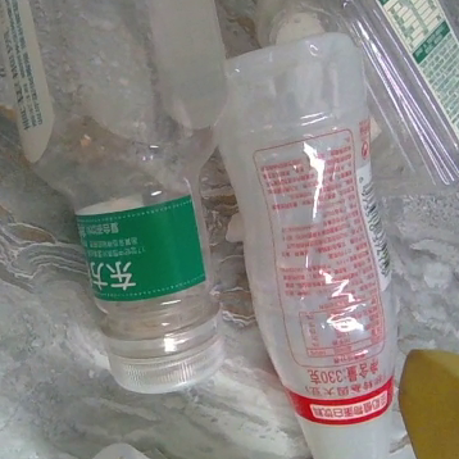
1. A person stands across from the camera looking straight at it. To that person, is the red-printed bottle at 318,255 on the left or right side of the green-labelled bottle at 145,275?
left
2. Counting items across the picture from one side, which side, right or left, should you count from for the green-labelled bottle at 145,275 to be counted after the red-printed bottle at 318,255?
right
